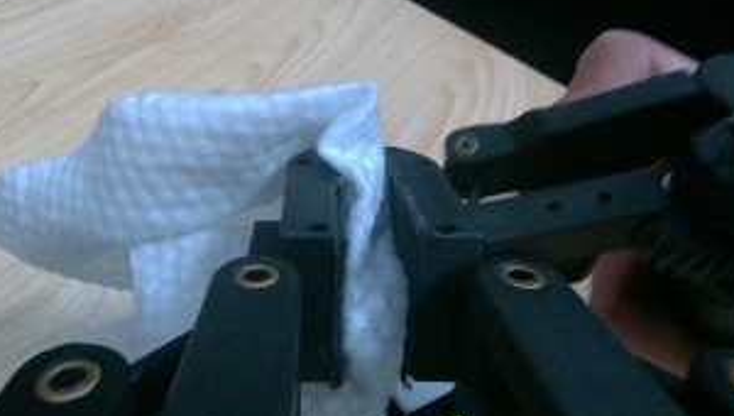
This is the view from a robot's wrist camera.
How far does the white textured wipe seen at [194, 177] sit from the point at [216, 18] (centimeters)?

25.3 centimeters.

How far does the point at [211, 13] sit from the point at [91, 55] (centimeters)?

9.0 centimeters.

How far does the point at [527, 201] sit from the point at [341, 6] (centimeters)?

31.7 centimeters.

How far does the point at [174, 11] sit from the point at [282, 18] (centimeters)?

7.3 centimeters.

